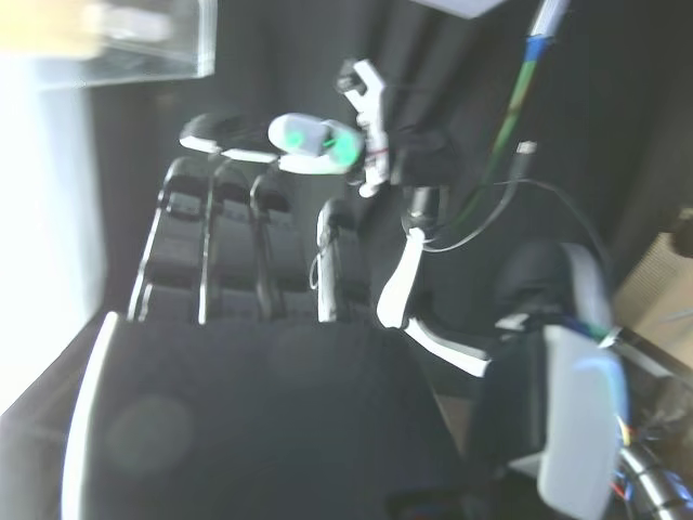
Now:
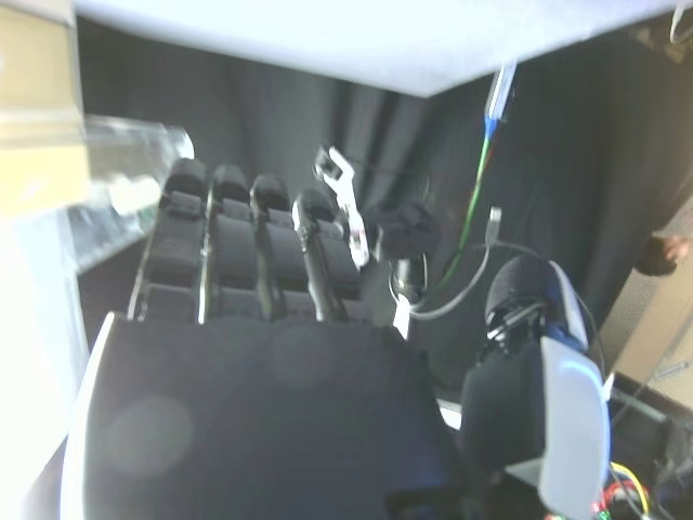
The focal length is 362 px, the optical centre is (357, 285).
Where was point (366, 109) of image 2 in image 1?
[406, 28]
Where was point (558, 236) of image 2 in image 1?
[589, 192]
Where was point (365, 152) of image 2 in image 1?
[399, 75]
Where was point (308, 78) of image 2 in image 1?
out of view
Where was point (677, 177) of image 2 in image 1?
out of view
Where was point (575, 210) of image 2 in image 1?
[613, 166]
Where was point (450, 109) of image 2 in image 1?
[496, 36]
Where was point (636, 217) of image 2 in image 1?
[676, 181]
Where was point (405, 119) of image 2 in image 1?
[446, 42]
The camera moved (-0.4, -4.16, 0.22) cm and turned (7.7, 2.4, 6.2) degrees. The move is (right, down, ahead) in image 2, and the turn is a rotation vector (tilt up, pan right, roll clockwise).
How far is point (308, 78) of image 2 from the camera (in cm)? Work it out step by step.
Match in image 1: out of view, so can't triangulate
Estimated depth ≈ 68.5 cm
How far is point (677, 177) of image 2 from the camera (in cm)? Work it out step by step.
Match in image 1: out of view, so can't triangulate
Estimated depth ≈ 95.8 cm
